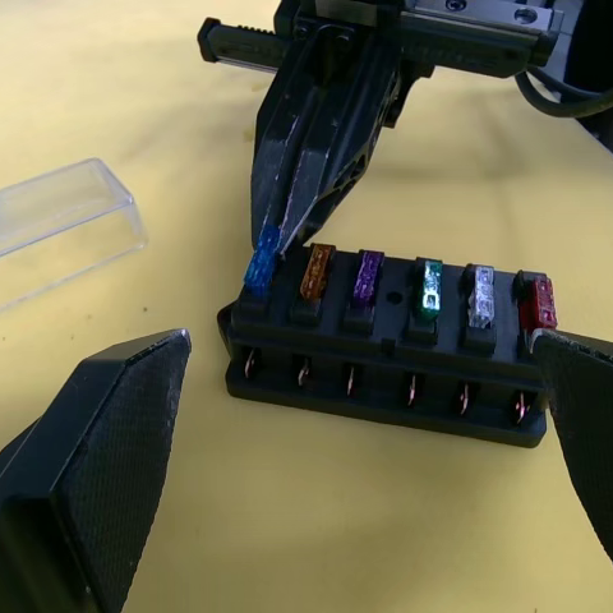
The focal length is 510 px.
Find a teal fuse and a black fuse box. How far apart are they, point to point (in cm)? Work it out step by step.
Teal fuse: pixel (428, 309), depth: about 13.8 cm
Black fuse box: pixel (382, 364), depth: about 14.1 cm
Offset in the image plane: about 2.0 cm
Depth offset = 14.1 - 13.8 = 0.3 cm
Total distance = sqrt(offset in the image plane^2 + depth offset^2) = sqrt(2.0^2 + 0.3^2) = 2.0 cm
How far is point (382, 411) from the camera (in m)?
0.15
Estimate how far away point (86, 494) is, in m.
0.06
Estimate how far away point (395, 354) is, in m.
0.14
